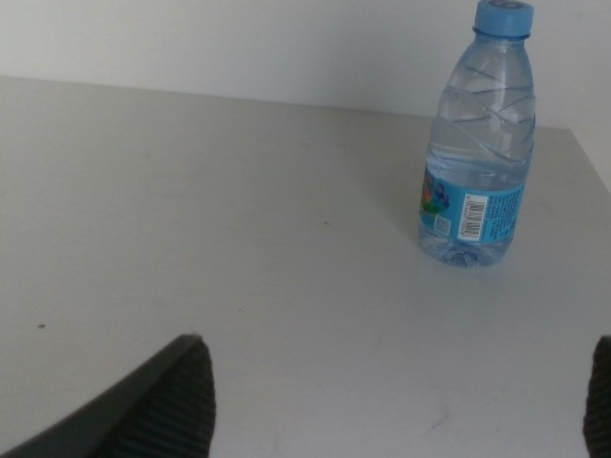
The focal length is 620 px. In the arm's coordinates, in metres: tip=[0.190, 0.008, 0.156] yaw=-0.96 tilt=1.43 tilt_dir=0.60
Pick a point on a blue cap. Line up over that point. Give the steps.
Blue cap: at (504, 17)
Spot straight below the gripper: below the image
Offset right in the image ≈ 0.062 m
Offset up in the image ≈ 0.265 m
Image right, in the arm's axes = (cos(yaw), sin(yaw)) = (cos(-0.96), sin(-0.96)) = (0.574, -0.819)
Image up, in the arm's axes = (-sin(yaw), cos(yaw)) = (0.819, 0.574)
Move = offset right × image right + offset up × image up = 0.062 × (0.574, -0.819) + 0.265 × (0.819, 0.574) = (0.253, 0.101) m
Goal = tip + move = (0.190, 0.008) + (0.253, 0.101) = (0.443, 0.109) m
Length of the move = √(0.253² + 0.101²) = 0.272 m
Lined up to begin with (within 0.02 m)? 0.272 ≥ 0.02, so no
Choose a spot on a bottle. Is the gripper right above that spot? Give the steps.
Bottle: at (479, 149)
Spot straight below the gripper: below the image
Offset right in the image ≈ 0.062 m
Offset up in the image ≈ 0.261 m
Image right, in the arm's axes = (cos(yaw), sin(yaw)) = (cos(-0.96), sin(-0.96)) = (0.574, -0.819)
Image up, in the arm's axes = (-sin(yaw), cos(yaw)) = (0.819, 0.574)
Move = offset right × image right + offset up × image up = 0.062 × (0.574, -0.819) + 0.261 × (0.819, 0.574) = (0.249, 0.099) m
Goal = tip + move = (0.190, 0.008) + (0.249, 0.099) = (0.439, 0.107) m
Length of the move = √(0.249² + 0.099²) = 0.268 m
Lined up (within 0.02 m)? 0.268 ≥ 0.02, so no
